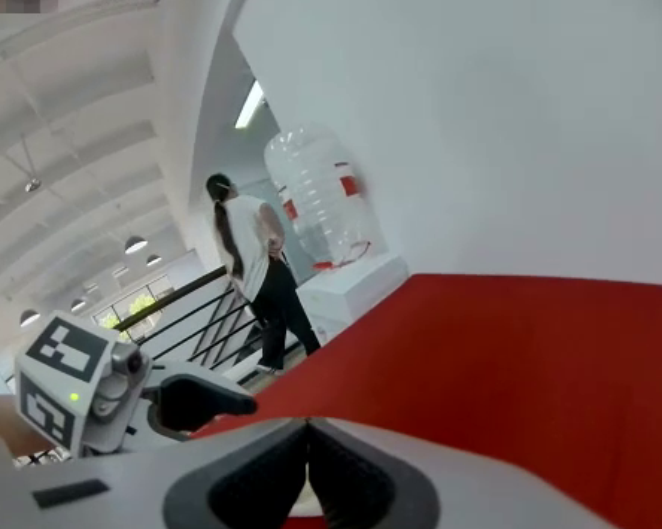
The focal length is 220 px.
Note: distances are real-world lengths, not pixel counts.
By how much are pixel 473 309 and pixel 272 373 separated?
6.229 feet

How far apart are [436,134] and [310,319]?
0.700 meters

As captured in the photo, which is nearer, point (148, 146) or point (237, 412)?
point (237, 412)

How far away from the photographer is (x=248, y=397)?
0.590 feet

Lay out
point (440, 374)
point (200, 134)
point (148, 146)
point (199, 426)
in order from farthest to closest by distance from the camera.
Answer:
point (148, 146) → point (200, 134) → point (440, 374) → point (199, 426)

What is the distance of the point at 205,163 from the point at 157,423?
2756 millimetres

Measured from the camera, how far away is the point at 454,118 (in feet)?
1.542

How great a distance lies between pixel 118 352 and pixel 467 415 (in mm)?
386

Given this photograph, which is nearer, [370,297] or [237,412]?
[237,412]

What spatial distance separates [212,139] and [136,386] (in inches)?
93.85

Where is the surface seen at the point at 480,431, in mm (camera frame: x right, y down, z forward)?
(191, 190, 204)

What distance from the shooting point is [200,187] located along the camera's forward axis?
2.760 metres

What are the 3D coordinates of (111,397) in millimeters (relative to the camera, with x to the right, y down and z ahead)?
(-153, 87, 95)

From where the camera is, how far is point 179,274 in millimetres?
4461

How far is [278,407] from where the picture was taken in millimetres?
362

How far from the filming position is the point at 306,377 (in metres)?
0.427

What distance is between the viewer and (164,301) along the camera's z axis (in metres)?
1.575

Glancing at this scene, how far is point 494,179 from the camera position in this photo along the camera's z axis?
0.463 m

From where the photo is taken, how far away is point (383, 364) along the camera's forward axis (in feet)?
1.288

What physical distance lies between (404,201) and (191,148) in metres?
2.146

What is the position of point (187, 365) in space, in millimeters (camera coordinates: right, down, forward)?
(-141, 96, 178)

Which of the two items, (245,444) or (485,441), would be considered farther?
(485,441)

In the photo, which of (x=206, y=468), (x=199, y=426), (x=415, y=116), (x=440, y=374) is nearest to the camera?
(x=206, y=468)
